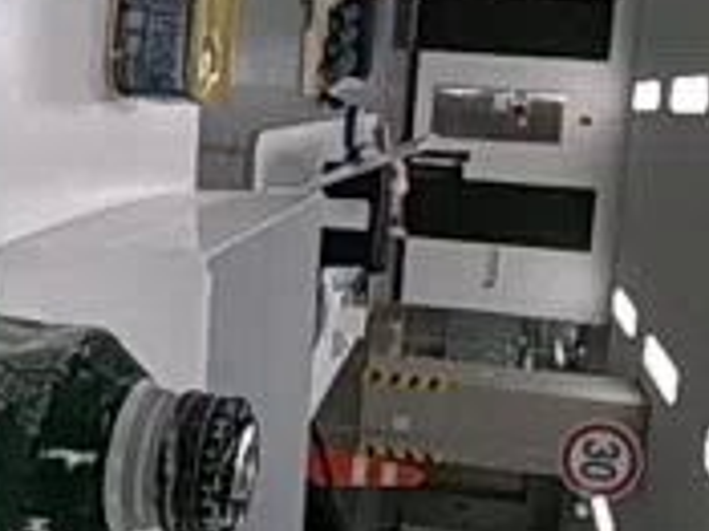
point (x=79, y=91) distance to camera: 16.8 inches.
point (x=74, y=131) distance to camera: 16.9 inches.
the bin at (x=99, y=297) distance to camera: 13.8 inches.
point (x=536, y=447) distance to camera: 342.8 inches.
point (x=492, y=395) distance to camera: 344.7 inches.
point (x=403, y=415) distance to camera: 349.9 inches.
